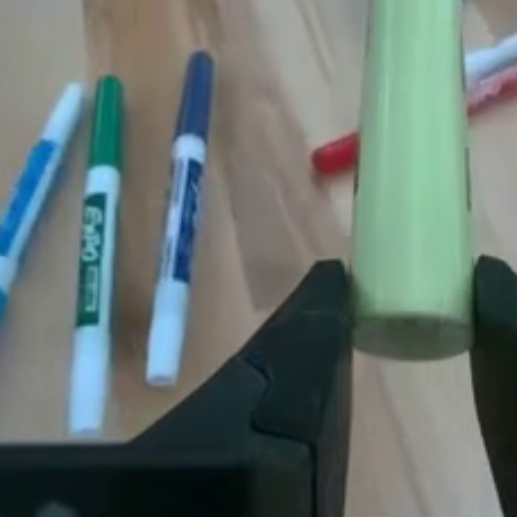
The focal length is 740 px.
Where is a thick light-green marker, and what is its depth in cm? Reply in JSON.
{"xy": [413, 209], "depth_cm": 10.1}
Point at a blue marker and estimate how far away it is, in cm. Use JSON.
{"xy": [191, 130], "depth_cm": 26.4}
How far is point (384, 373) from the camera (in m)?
0.22
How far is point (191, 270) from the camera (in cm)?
23.5
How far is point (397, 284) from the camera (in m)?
0.10
